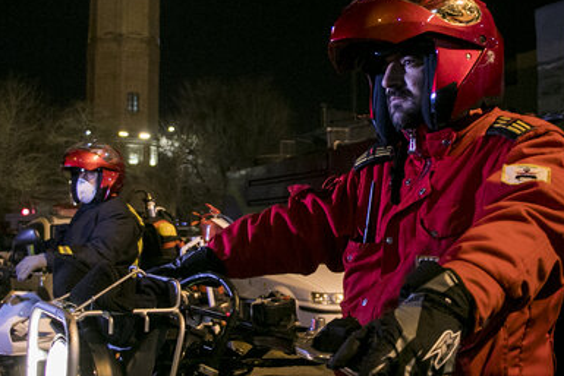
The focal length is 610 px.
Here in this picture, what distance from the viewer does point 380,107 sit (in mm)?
2398

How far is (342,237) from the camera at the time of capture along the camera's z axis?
2.43 metres

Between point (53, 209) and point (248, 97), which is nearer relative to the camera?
point (53, 209)

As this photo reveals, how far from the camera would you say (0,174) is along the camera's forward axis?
4058 centimetres

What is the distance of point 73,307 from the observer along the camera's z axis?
9.52 feet

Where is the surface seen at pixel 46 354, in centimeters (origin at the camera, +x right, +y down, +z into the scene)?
(-117, 83, 304)

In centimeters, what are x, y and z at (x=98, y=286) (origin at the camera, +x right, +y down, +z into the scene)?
(-114, 61, 378)

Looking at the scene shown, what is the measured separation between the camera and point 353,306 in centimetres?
206

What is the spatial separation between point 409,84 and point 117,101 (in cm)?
7643

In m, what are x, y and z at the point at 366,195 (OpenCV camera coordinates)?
(0.32, 0.03, 2.31)

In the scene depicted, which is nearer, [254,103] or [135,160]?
[254,103]

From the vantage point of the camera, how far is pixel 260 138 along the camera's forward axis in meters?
49.1

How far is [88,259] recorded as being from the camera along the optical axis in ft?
15.2

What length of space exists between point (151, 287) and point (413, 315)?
1534 mm

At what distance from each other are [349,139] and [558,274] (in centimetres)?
2331

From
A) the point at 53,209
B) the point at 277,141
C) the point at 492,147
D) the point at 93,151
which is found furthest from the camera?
the point at 277,141

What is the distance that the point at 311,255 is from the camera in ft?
8.06

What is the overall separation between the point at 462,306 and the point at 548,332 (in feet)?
1.93

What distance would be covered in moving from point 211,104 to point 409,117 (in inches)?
1963

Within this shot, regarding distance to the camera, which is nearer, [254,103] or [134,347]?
[134,347]

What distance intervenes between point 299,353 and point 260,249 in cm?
74

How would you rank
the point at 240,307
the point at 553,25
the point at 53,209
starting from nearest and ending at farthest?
the point at 240,307 < the point at 53,209 < the point at 553,25

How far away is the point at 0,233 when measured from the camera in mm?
5488
